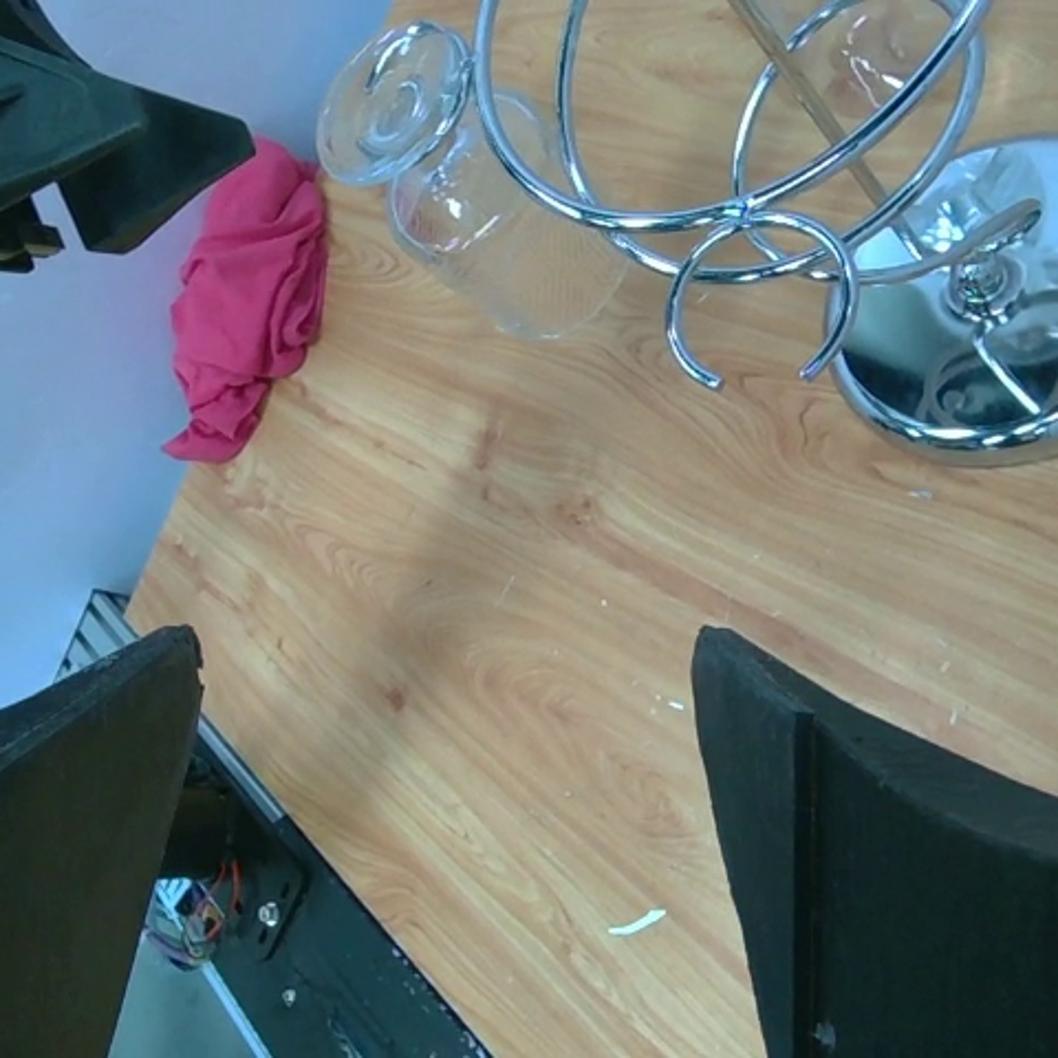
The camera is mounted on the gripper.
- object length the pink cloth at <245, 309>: 0.257 metres
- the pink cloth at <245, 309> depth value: 0.748 metres
